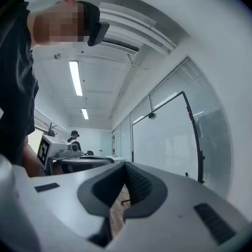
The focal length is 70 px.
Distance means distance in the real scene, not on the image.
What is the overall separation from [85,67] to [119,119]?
2.64 meters

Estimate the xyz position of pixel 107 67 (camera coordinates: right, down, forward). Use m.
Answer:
(-0.576, -1.905, 2.027)

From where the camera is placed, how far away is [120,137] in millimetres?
3543

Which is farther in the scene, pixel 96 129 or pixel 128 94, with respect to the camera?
pixel 96 129

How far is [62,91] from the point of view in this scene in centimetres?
252.0

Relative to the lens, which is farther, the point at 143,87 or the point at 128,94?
the point at 128,94

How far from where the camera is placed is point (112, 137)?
502.7cm

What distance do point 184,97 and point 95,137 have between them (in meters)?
5.03

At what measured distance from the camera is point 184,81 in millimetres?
868

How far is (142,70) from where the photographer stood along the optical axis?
6.343 feet

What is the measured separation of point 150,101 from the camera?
1.64 m

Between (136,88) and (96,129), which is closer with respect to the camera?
(136,88)

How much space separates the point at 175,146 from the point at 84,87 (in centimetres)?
352.3

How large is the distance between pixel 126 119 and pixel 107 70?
193.0 cm

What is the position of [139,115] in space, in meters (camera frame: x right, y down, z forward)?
(0.397, -0.299, 2.070)

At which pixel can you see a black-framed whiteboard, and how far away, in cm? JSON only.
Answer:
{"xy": [165, 143], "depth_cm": 81.8}

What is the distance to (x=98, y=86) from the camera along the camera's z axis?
2739 mm

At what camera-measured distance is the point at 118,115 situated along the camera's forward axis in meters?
3.94
